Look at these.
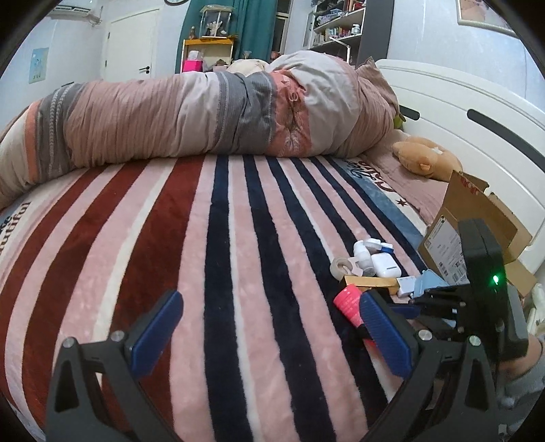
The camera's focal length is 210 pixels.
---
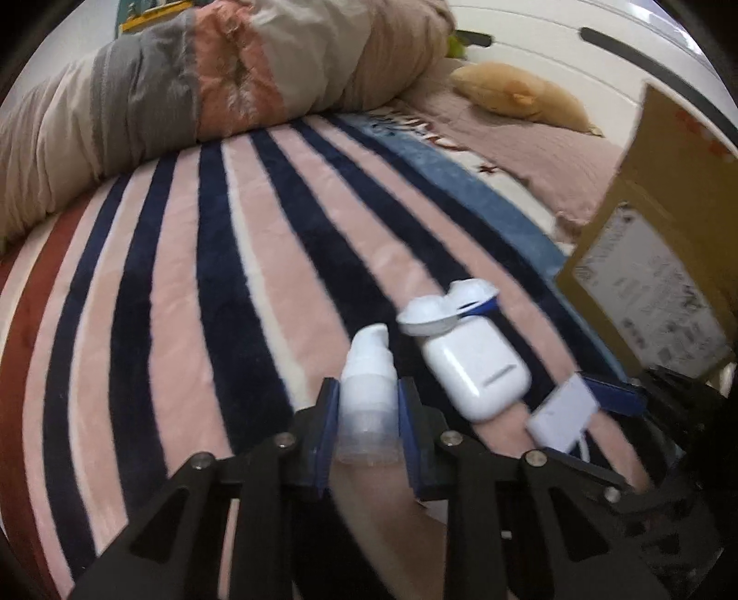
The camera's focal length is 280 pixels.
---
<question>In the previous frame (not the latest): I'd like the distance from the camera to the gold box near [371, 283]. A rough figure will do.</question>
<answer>9in</answer>
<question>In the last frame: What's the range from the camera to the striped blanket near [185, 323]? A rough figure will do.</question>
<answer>5in</answer>
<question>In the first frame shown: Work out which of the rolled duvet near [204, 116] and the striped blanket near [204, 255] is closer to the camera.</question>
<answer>The striped blanket</answer>
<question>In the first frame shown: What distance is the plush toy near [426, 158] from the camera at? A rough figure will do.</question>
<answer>17in</answer>
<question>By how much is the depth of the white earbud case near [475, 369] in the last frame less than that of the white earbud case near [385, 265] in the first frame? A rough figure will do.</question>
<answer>6in</answer>
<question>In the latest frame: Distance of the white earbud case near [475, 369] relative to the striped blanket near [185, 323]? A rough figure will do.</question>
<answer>6in</answer>
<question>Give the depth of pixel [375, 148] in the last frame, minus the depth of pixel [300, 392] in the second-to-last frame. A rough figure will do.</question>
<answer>6in</answer>
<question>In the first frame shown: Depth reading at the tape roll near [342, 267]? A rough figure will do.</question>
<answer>11in</answer>
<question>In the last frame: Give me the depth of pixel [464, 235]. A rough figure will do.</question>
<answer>8in</answer>
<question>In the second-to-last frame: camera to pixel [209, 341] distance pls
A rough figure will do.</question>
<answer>7in</answer>
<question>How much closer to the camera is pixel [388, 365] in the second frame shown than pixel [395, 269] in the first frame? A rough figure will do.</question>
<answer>6in</answer>
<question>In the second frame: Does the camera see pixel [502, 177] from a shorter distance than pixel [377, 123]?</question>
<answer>Yep</answer>
